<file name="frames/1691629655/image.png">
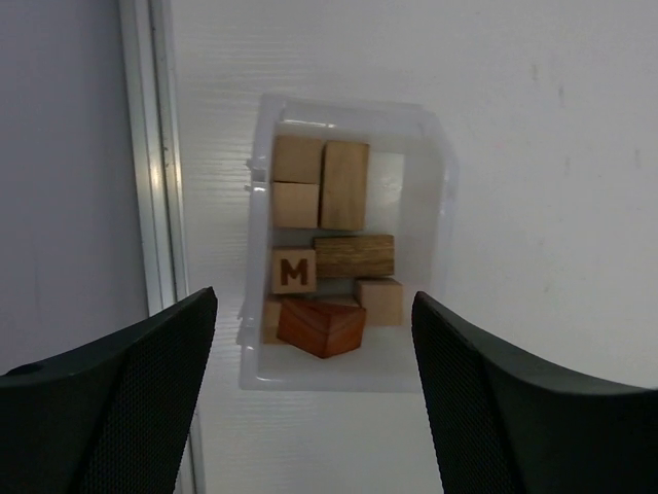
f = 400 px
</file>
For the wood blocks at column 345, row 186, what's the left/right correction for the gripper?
right by 1.6 cm
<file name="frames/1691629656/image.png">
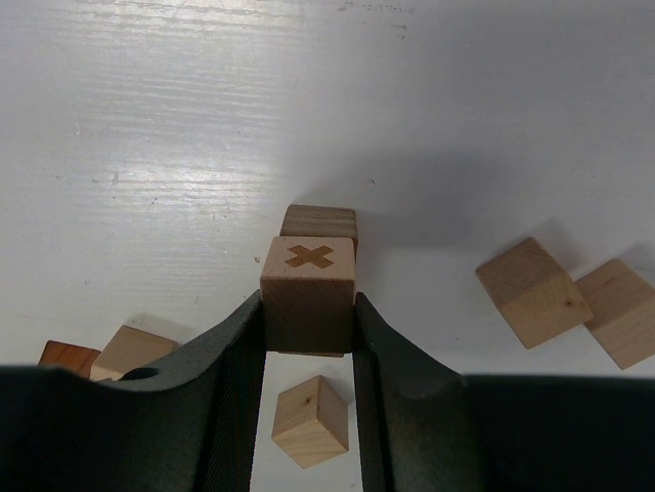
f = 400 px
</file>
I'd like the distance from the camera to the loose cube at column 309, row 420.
about 19.7 cm
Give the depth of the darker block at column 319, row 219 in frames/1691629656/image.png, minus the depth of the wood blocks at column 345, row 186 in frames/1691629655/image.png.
-10.9 cm
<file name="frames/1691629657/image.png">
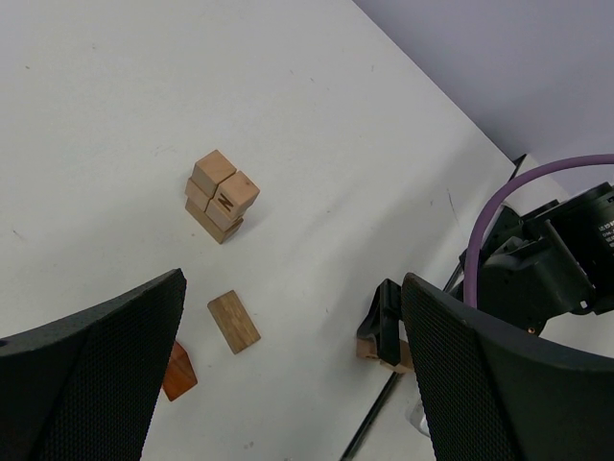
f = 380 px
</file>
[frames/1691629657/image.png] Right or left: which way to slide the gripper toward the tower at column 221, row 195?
left
